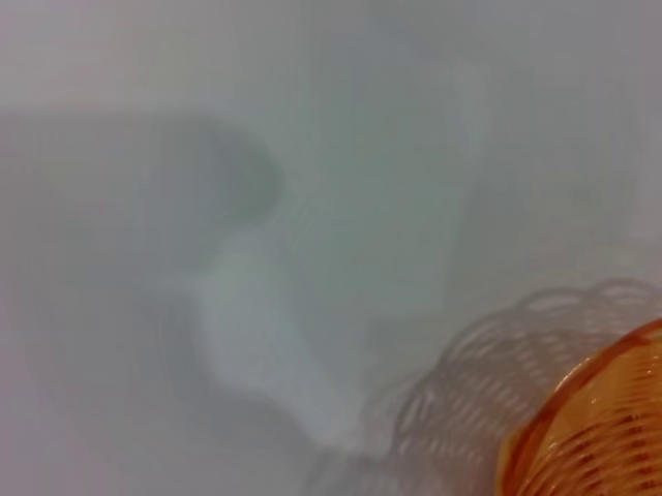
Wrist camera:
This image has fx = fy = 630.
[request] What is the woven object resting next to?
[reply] It is next to its own lacy shadow on the pale grey surface.
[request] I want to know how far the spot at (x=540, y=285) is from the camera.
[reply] 231 millimeters
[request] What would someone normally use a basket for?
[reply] A basket is normally used to hold or carry things such as bread, fruit or small items.
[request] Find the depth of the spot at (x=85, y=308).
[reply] 190 millimeters
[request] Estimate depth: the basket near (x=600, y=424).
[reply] 205 millimeters
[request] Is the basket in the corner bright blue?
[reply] No, it's orange-brown.
